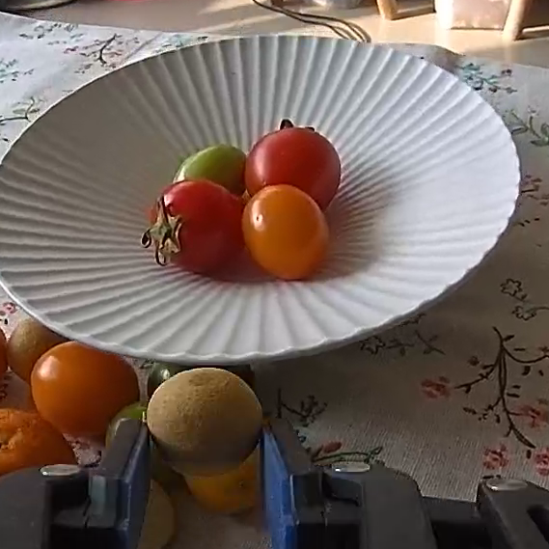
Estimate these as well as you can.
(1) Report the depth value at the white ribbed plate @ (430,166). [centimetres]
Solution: It's 27.7 cm away.
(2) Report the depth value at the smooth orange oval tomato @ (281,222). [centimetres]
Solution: It's 25.3 cm away.
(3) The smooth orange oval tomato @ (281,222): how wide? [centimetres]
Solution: Roughly 3.0 cm.
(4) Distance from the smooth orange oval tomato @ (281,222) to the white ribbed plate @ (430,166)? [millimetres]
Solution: Somewhere around 73 mm.
